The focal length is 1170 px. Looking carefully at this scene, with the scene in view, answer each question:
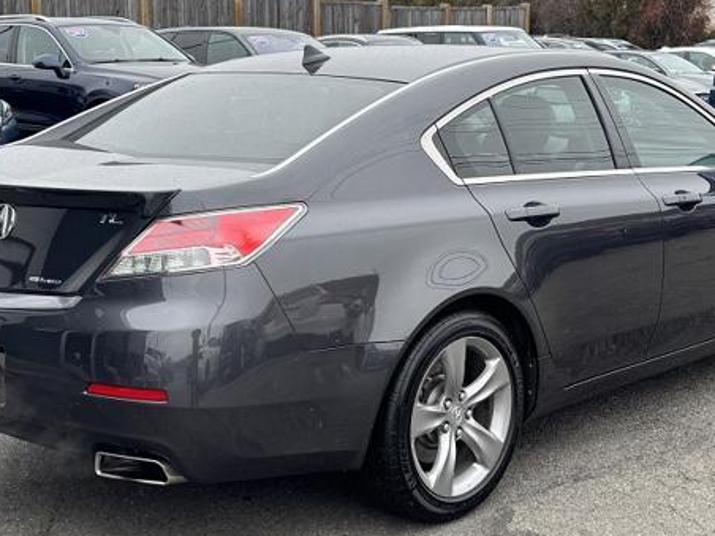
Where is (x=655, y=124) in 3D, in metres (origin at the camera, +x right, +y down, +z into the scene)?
(1.23, -0.60, 4.78)

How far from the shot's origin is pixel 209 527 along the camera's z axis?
3.81 metres

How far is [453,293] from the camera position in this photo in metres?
3.68

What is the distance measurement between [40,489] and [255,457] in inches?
43.9

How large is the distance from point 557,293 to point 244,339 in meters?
1.31

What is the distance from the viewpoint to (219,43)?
16451mm

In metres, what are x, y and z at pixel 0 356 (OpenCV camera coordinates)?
(-1.04, 0.26, 3.42)

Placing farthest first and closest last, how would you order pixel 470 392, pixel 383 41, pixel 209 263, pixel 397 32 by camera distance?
1. pixel 397 32
2. pixel 383 41
3. pixel 470 392
4. pixel 209 263

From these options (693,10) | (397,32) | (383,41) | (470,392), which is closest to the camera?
(470,392)

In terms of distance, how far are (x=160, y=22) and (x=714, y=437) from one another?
22.4 metres

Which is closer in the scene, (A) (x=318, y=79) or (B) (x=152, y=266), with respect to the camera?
(B) (x=152, y=266)

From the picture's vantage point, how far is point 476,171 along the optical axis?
397cm

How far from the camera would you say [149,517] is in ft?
12.7

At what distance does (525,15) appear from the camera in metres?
35.8

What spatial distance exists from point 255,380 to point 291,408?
158mm

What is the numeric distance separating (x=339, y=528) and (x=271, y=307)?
895 mm

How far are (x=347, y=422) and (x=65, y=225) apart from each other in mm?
1007

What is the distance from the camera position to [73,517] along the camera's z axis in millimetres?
3873

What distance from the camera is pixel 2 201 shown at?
3.55 m

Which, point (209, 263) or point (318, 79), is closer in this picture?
point (209, 263)

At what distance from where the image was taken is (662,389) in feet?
17.2

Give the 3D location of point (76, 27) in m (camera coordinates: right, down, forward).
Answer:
(-3.20, -2.74, 13.31)

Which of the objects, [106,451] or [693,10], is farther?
[693,10]
